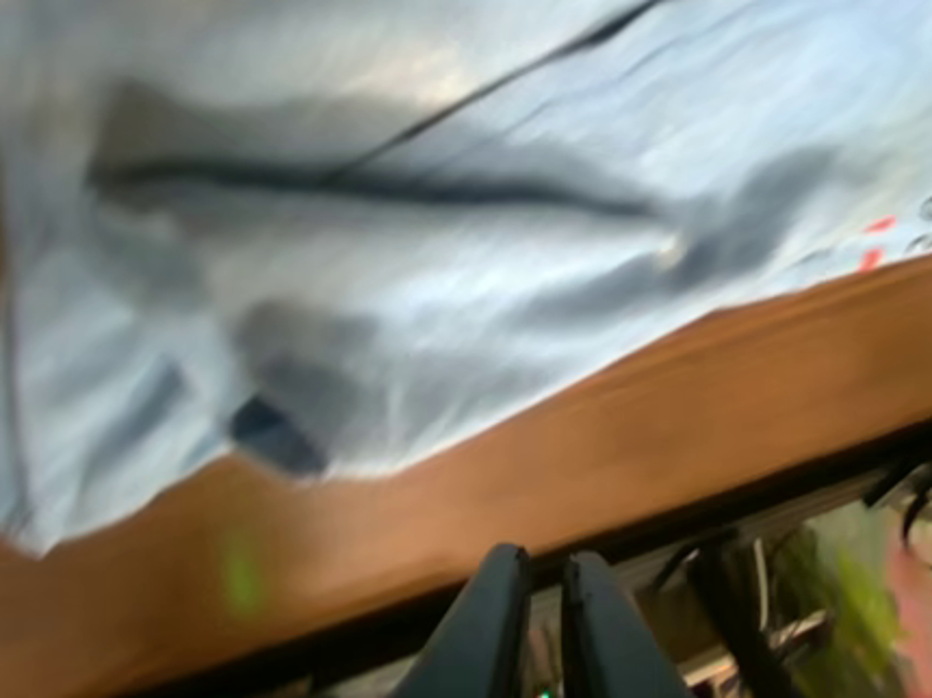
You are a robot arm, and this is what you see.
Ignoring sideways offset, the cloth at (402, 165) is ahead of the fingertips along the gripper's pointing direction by 3.0 in.
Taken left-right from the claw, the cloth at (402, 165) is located 1.2 in to the left.
